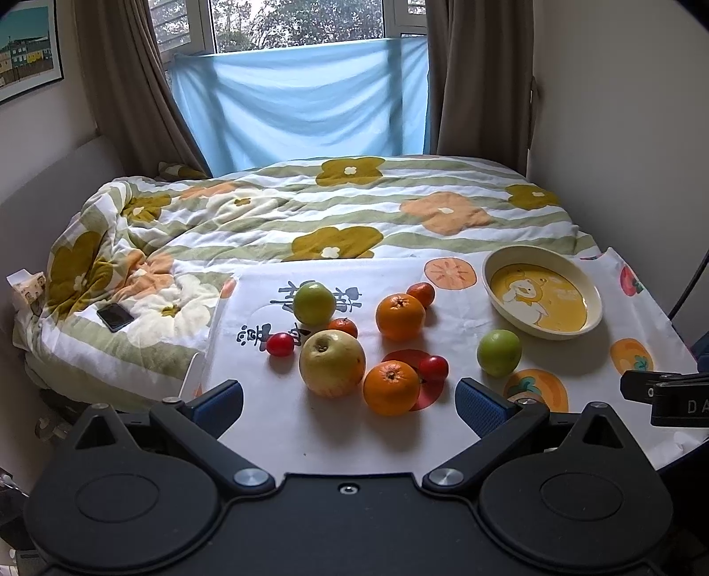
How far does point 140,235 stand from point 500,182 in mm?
1372

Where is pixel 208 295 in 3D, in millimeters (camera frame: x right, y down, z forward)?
(-363, -29, 798)

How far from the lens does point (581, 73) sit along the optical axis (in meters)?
0.787

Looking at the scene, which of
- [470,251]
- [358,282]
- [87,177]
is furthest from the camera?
[87,177]

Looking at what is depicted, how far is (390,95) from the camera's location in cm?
141.9

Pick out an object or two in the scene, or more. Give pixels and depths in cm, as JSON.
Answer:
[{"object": "flowered quilt", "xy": [310, 208], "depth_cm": 108.9}, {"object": "blue sheet", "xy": [301, 102], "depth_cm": 142.0}, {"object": "white fruit-print cloth", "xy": [284, 426], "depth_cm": 33.1}, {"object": "phone", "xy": [114, 317], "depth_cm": 74.8}, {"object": "yellow apple", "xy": [333, 363], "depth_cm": 32.4}]

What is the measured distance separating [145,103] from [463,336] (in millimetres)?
1775

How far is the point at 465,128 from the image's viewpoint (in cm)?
137.0

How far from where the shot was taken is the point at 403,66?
1310 millimetres

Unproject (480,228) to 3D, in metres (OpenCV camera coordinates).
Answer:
(0.399, -0.240, 0.932)

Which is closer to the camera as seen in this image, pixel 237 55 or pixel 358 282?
pixel 358 282

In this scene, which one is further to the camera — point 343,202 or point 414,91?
point 414,91

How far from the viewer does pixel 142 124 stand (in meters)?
1.287

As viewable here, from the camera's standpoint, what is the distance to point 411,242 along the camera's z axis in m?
0.879

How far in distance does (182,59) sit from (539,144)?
71.55 inches

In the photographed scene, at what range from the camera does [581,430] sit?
7.0 centimetres

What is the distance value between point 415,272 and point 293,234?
1.877 ft

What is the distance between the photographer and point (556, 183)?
119.4 centimetres
